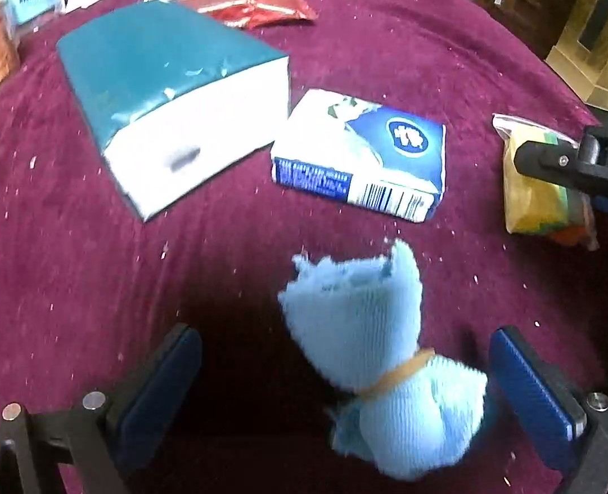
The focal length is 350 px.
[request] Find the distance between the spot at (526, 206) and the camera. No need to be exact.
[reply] 14 cm.
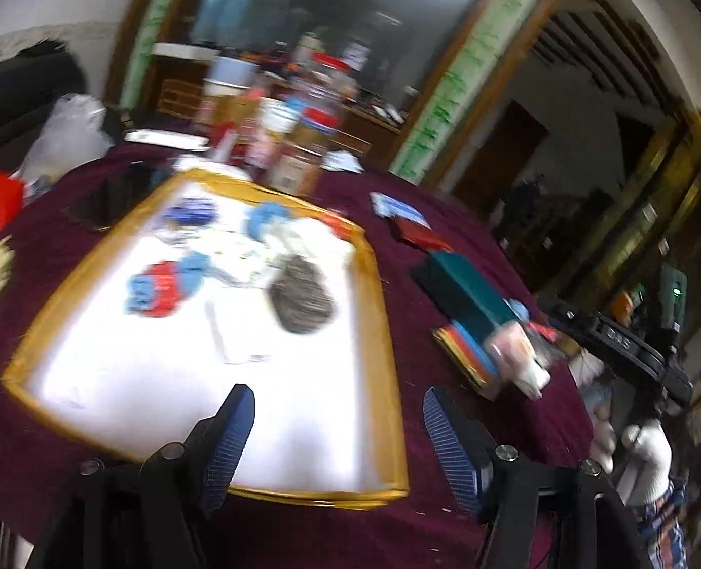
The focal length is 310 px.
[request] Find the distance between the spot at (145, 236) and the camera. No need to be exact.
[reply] 24 cm.
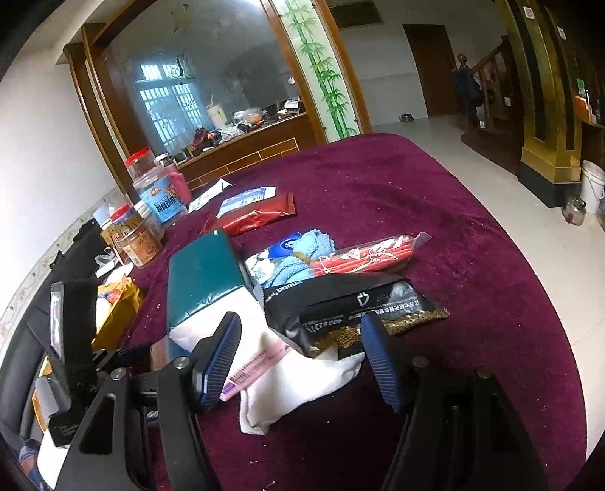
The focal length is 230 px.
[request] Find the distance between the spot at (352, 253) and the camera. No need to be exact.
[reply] 17 cm.
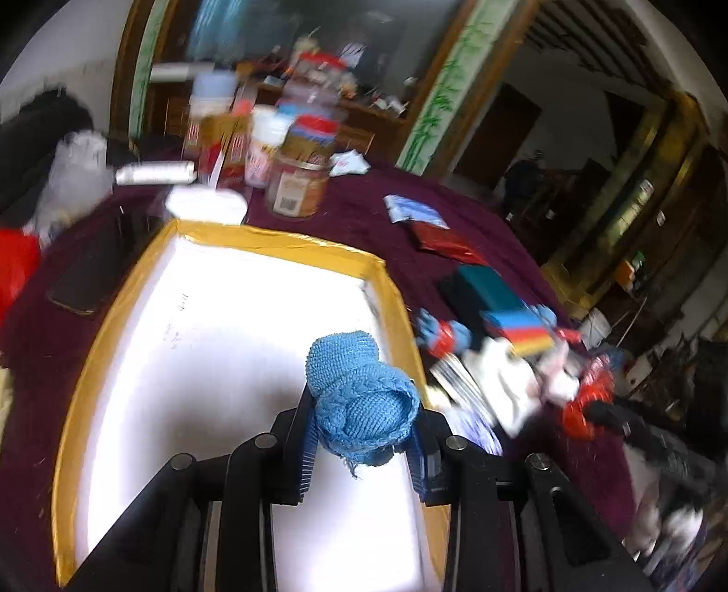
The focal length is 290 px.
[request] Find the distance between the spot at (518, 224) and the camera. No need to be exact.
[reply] 298 cm.
